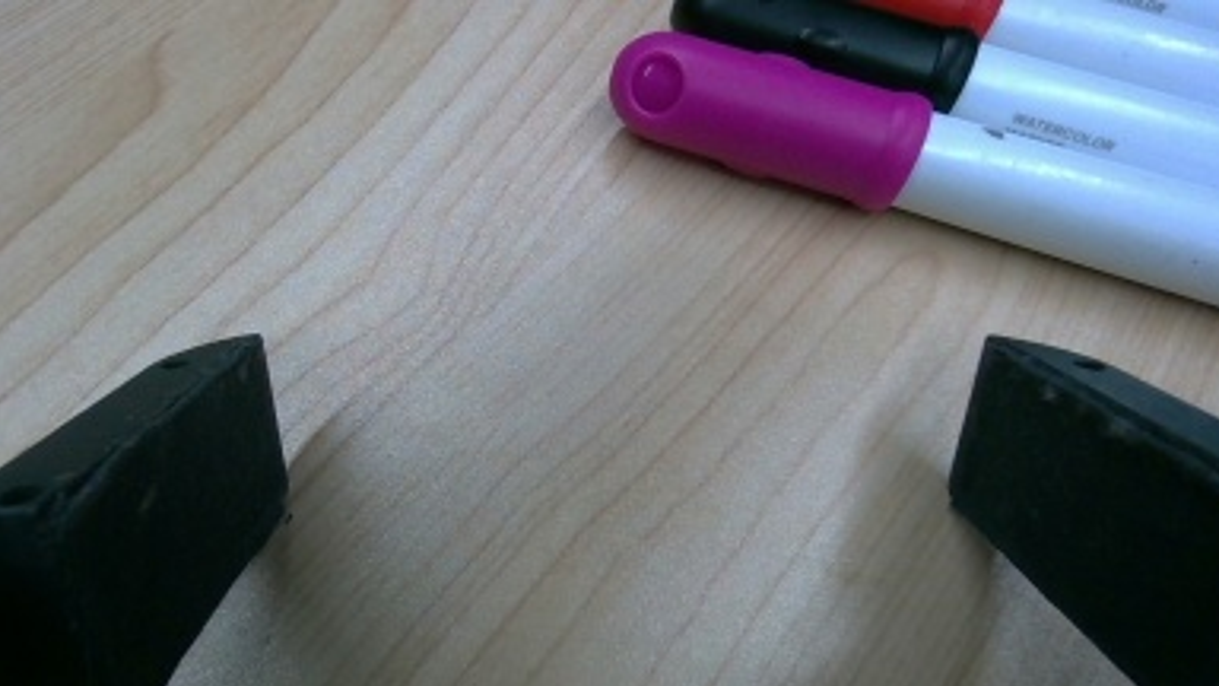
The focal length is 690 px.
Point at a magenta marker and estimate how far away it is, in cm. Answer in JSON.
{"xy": [836, 134], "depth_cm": 10.1}
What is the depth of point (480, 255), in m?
0.109
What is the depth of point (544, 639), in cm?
8.8
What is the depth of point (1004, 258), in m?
0.110
